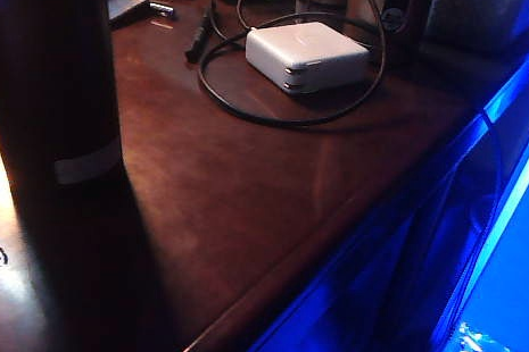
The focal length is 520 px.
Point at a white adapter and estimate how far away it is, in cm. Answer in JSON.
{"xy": [305, 57], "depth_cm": 40.9}
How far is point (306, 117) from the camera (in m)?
0.389
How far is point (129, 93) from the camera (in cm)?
39.9
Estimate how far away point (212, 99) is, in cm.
40.1
